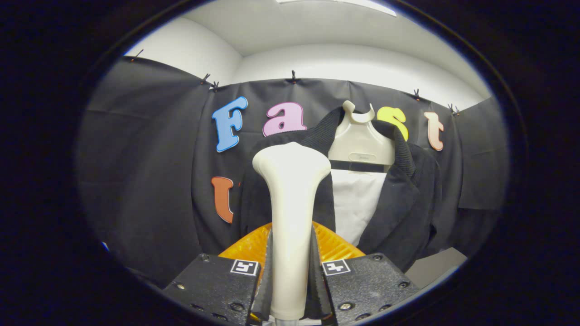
[request] How far is the black jacket seen at (x=399, y=199) to the white panel seen at (x=356, y=199)? No need to be exact.
[reply] 71 millimeters
[request] What depth does the camera see the cream-white garment steamer seen at (x=291, y=212) at? No need to be exact.
[reply] 109 millimeters
[request] Let me know the depth of the white panel seen at (x=356, y=199). No need to be exact.
[reply] 188 millimeters
[request] What's the distance to the point at (x=255, y=256) from the camera position? No need to be exact.
[reply] 72 millimeters
[request] Could you work out the distance between the cream-white garment steamer seen at (x=291, y=212) and the point at (x=209, y=149)? No need to be exact.
[reply] 730 millimeters
